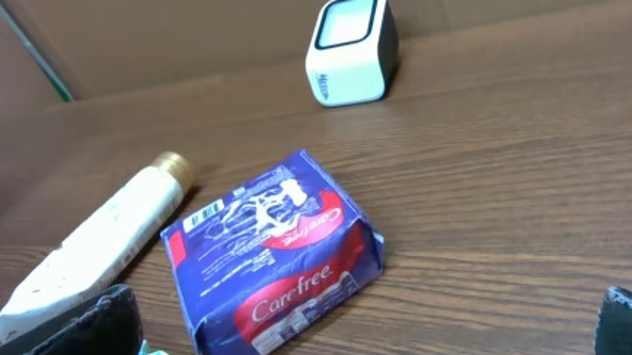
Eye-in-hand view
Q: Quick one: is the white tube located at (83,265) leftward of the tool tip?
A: Yes.
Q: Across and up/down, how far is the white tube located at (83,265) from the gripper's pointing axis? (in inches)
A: 9.1 left / 7.1 down
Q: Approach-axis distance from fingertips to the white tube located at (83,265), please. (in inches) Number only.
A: 9.1
